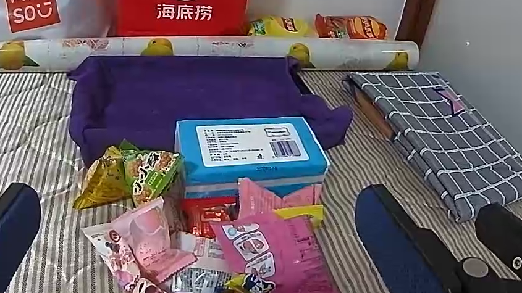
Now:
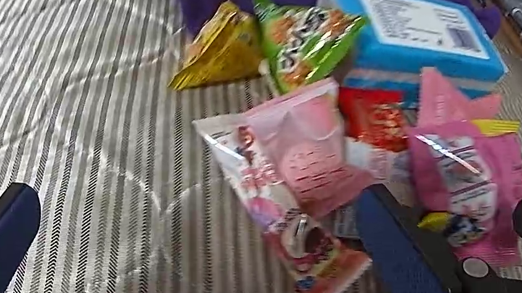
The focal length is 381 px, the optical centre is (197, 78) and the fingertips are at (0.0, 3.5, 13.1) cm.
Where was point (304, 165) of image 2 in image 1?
[146, 250]
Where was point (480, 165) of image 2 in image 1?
[262, 241]
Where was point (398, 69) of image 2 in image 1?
[222, 182]
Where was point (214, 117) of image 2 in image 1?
[97, 225]
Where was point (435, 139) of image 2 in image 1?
[230, 227]
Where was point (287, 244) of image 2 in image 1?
out of view
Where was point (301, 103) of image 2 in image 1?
[142, 213]
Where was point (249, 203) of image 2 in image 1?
[114, 274]
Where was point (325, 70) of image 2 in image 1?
[158, 192]
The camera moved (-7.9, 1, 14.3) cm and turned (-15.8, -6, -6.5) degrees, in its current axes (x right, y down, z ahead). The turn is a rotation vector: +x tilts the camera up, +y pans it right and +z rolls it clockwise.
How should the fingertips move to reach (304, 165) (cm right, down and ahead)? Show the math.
In image 1: (146, 250)
Lens distortion: too large to triangulate
Depth by eye ≈ 19.5 cm
Right of the camera ≈ 5.8 cm
Down from the camera ≈ 4.6 cm
Offset = (right, down, depth) − fingertips = (5.8, 4.6, 19.5) − (0.0, 3.5, 13.1) = (5.8, 1.1, 6.4) cm
Would closing now pinch that exact spot? no
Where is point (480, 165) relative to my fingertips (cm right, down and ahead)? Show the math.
In image 1: (262, 241)
Lens distortion: too large to triangulate
Depth by eye ≈ 15.8 cm
Right of the camera ≈ 15.1 cm
Down from the camera ≈ 4.6 cm
Offset = (right, down, depth) − fingertips = (15.1, 4.6, 15.8) − (0.0, 3.5, 13.1) = (15.1, 1.1, 2.7) cm
Would closing now pinch that exact spot? no
